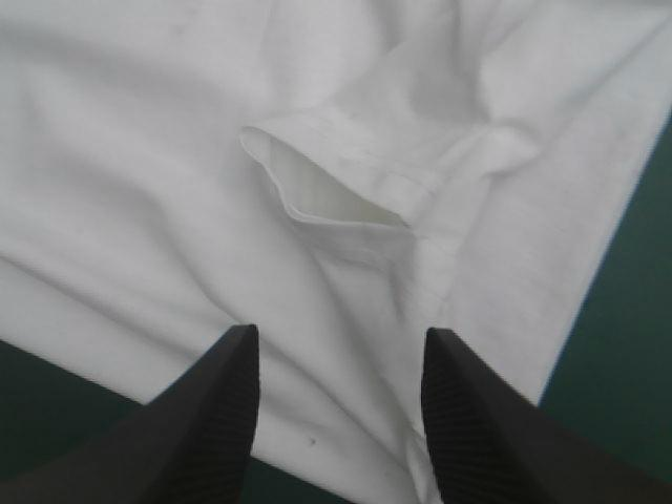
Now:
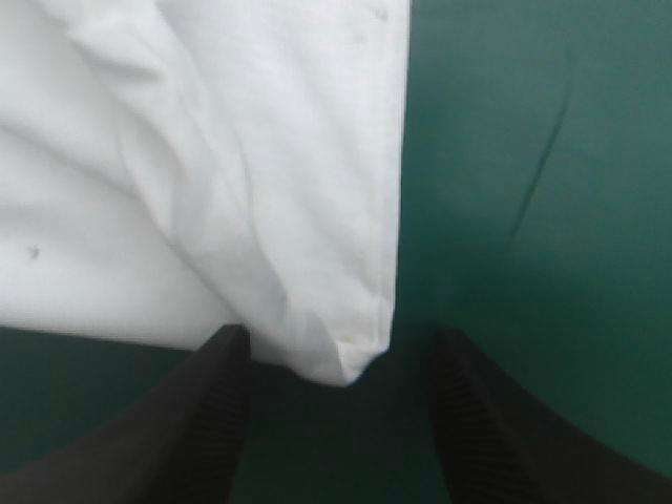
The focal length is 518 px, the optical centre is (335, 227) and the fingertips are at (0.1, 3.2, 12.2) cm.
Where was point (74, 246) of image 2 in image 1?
[334, 444]
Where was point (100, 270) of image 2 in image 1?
[343, 459]
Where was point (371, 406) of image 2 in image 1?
out of view
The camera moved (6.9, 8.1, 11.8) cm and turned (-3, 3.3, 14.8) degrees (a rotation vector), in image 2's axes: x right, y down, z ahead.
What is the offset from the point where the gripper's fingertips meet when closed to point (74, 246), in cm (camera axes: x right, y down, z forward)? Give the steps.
Same point in image 1: (334, 444)
Lens distortion: small
Corrected for the turn = (334, 444) rotated by (3, -3.3, -14.8) degrees = (356, 410)
Disparity in x = 356 − 74 = 282 px
Pixels from centre = 356 − 335 = 21 px
Depth = (focal length × move right − pixels from centre × move ahead) ÷ disparity = (518 × 6.9 − 21 × 11.8) ÷ 282 = (3574.2 − 247.8) ÷ 282 = 3326.4 ÷ 282 = 11.8 cm
Right of the camera = (x − centre x) × depth ÷ focal length = (74 − 335) × 11.8 ÷ 518 = -5.9 cm
Down from the camera = (y − centre y) × depth ÷ focal length = (246 − 227) × 11.8 ÷ 518 = 0.4 cm
From the fingertips = (right, down, depth) − fingertips = (-5.9, 0.4, 11.8) − (0.1, 3.2, 12.2) = (-6.0, -2.8, -0.4) cm
If I closed now, would that point be between the fingertips? no
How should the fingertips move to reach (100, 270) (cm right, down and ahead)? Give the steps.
Same point in image 1: (343, 459)
Lens distortion: small
Corrected for the turn = (343, 459) rotated by (3, -3.3, -14.8) degrees = (368, 421)
Disparity in x = 368 − 100 = 268 px
Pixels from centre = 368 − 335 = 33 px
Depth = (focal length × move right − pixels from centre × move ahead) ÷ disparity = (518 × 6.9 − 33 × 11.8) ÷ 268 = (3574.2 − 389.4) ÷ 268 = 3184.8 ÷ 268 = 11.9 cm
Right of the camera = (x − centre x) × depth ÷ focal length = (100 − 335) × 11.9 ÷ 518 = -5.4 cm
Down from the camera = (y − centre y) × depth ÷ focal length = (270 − 227) × 11.9 ÷ 518 = 1.0 cm
From the fingertips = (right, down, depth) − fingertips = (-5.4, 1.0, 11.9) − (0.1, 3.2, 12.2) = (-5.5, -2.2, -0.3) cm
If I closed now, would that point be between the fingertips? no
